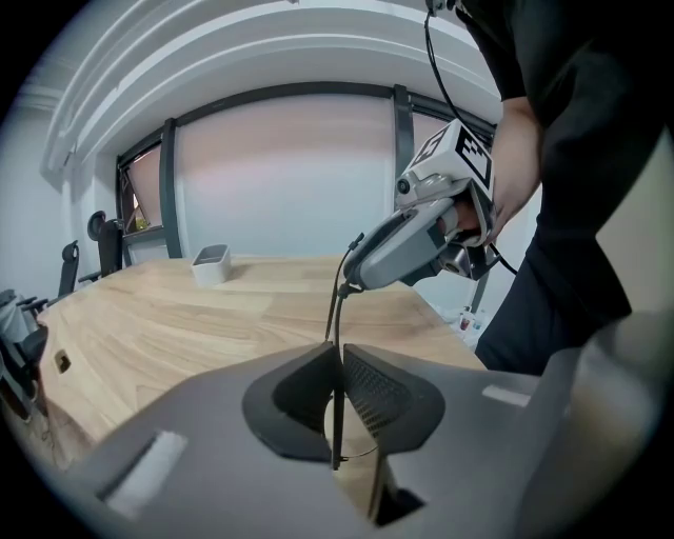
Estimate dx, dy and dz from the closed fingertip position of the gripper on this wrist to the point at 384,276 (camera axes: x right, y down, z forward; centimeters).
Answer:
(2.9, -4.7, 0.7)

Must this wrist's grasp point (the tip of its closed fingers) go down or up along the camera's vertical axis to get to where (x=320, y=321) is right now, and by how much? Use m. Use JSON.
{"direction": "down", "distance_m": 0.038}

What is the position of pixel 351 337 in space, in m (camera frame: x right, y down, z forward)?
(0.022, 0.102, 0.220)

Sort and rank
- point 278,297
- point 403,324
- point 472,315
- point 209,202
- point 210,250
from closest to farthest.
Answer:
1. point 403,324
2. point 278,297
3. point 210,250
4. point 209,202
5. point 472,315

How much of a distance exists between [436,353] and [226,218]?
130.6 centimetres

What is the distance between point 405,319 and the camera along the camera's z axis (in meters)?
0.256

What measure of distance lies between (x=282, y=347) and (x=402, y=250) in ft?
0.638

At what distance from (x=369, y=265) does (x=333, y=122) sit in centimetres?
115.7

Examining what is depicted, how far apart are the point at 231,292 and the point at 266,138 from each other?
41.15 inches

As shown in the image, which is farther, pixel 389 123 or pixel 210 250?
pixel 389 123

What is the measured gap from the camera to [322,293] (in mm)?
352

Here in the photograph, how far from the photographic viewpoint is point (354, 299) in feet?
1.066

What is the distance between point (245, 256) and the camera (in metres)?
0.654

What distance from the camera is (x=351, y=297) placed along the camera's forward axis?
1.099 ft

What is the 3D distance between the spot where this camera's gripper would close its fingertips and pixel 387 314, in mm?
187

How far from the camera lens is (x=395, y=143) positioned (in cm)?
83.0

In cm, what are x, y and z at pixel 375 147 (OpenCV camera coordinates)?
(25.4, -77.6, 87.1)

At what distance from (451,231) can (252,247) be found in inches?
46.32

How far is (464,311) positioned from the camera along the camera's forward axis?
1141 mm

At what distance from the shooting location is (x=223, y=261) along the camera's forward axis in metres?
0.393

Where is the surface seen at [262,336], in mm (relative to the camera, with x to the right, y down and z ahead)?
(-111, 104, 217)

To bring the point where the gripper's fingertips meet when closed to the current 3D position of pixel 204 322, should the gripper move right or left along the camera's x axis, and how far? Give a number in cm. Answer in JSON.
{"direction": "left", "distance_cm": 24.4}

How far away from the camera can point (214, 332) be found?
21.1 centimetres

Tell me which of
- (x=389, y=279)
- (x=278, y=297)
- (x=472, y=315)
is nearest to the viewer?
(x=389, y=279)

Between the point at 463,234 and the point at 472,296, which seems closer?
the point at 463,234

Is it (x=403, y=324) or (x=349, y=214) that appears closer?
(x=403, y=324)

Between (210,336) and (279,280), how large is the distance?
23.3 cm
